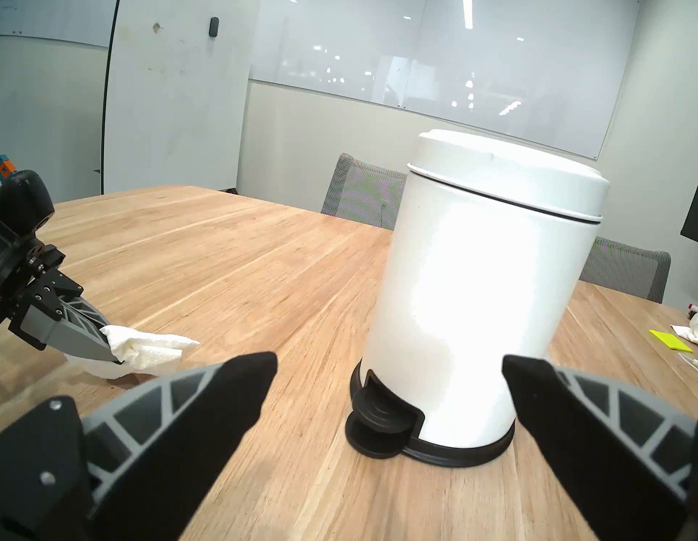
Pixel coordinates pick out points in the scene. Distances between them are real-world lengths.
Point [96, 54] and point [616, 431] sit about 2.614 m from each other.
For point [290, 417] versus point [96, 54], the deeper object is point [96, 54].
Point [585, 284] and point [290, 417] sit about 0.950 m from each other.
